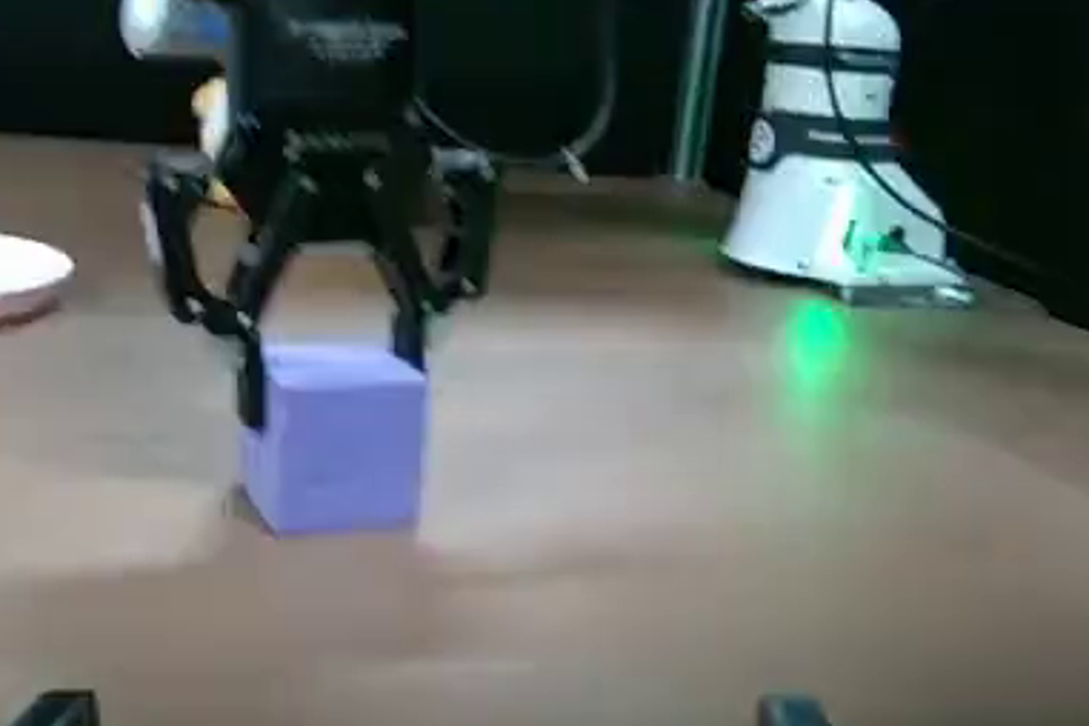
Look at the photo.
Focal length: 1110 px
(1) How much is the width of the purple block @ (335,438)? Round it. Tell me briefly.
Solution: Somewhere near 3 inches.
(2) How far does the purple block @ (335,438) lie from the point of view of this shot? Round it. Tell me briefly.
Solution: About 16 inches.
